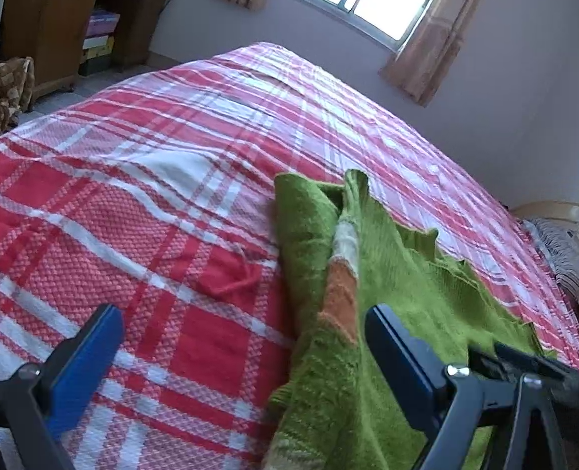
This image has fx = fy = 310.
can see the sweater = Yes.
viewer distance to the surface at [486, 242] = 56.0cm.
depth of the surface at [303, 259] = 16.1cm.
